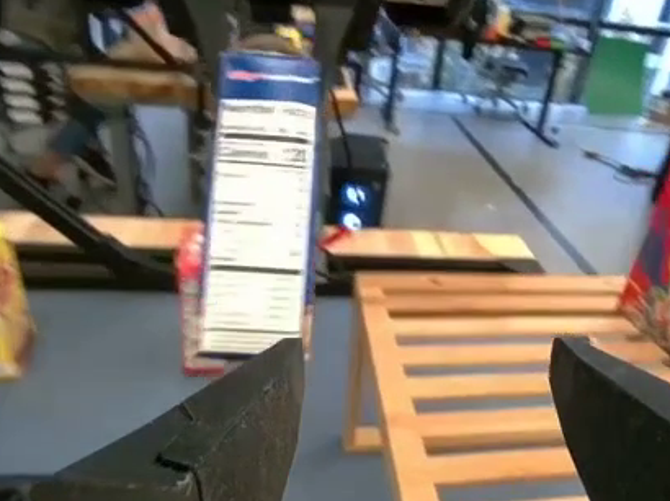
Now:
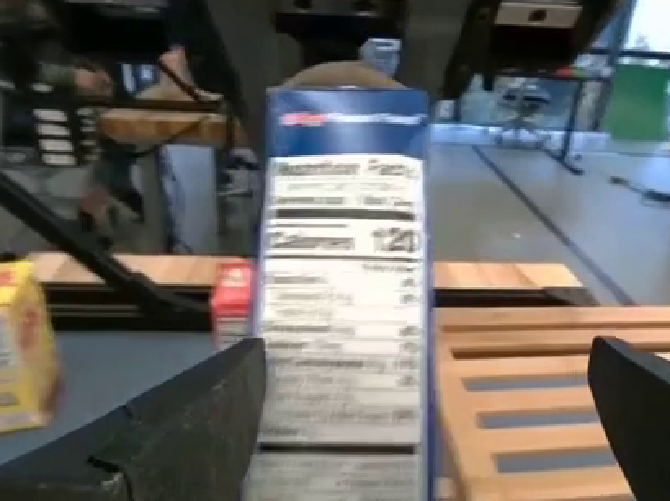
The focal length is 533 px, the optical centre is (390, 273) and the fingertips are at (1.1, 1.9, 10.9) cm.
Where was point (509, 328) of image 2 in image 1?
[445, 293]
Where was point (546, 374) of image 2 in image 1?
[472, 334]
